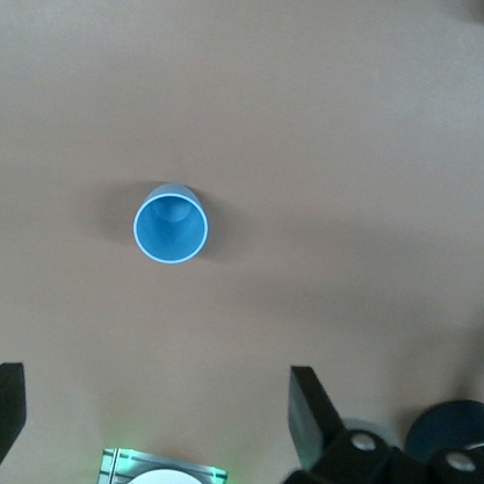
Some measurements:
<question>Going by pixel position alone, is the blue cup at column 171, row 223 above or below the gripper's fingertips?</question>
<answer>above</answer>
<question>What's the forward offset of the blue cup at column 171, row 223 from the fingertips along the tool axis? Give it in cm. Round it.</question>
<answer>41</answer>
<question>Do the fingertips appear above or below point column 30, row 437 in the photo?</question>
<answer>above</answer>
